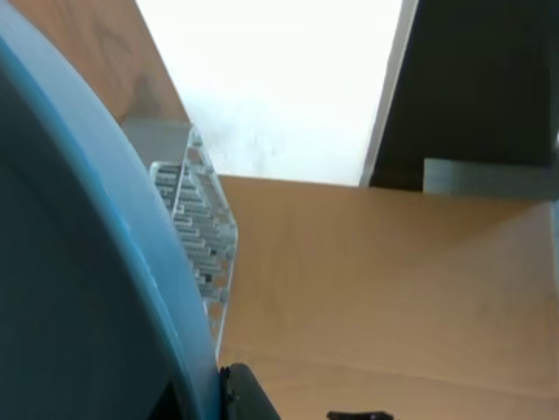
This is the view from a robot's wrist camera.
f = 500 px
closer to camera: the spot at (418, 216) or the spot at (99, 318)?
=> The spot at (99, 318)
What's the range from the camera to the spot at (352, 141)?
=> 1038 mm
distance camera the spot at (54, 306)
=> 117 mm
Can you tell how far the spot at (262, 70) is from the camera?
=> 824 mm
